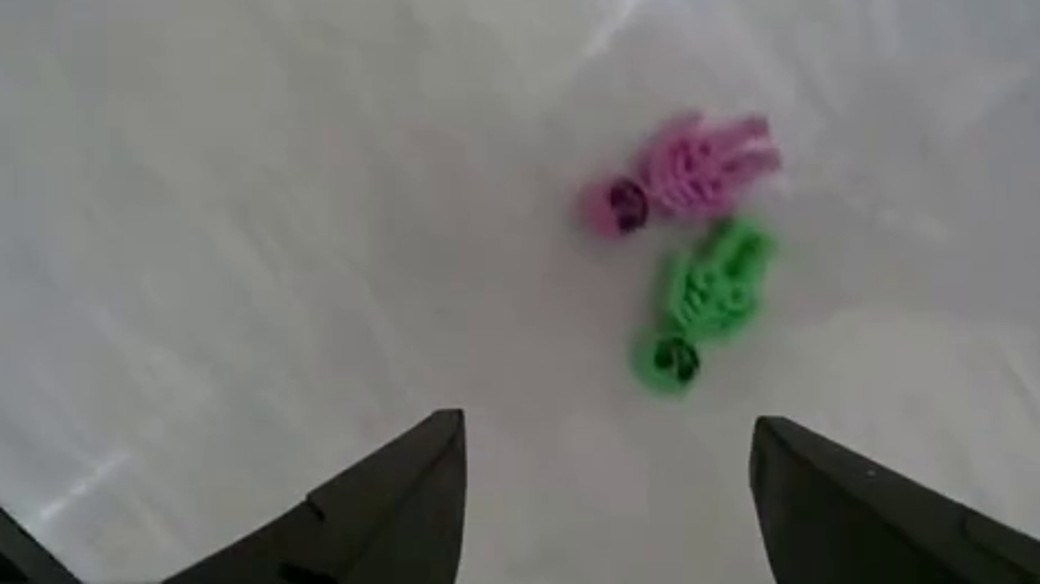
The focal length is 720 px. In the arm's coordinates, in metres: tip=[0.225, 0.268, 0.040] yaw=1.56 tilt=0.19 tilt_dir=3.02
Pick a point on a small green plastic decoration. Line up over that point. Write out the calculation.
Small green plastic decoration: pixel (710, 302)
Where the gripper would land: (591, 380)
Offset right in the image ≈ 0.022 m
Offset up in the image ≈ 0.016 m
Image right, in the arm's axes = (cos(yaw), sin(yaw)) = (cos(1.56), sin(1.56)) = (0.011, 1.000)
Image up, in the arm's axes = (-sin(yaw), cos(yaw)) = (-1.000, 0.011)
Move = offset right × image right + offset up × image up = 0.022 × (0.011, 1.000) + 0.016 × (-1.000, 0.011) = (-0.016, 0.022) m
New position = tip + move = (0.225, 0.268) + (-0.016, 0.022) = (0.209, 0.290) m
Distance to move = √((-0.016)² + 0.022²) = 0.027 m
Lined up before moving (within 0.02 m)? 0.027 ≥ 0.02, so no
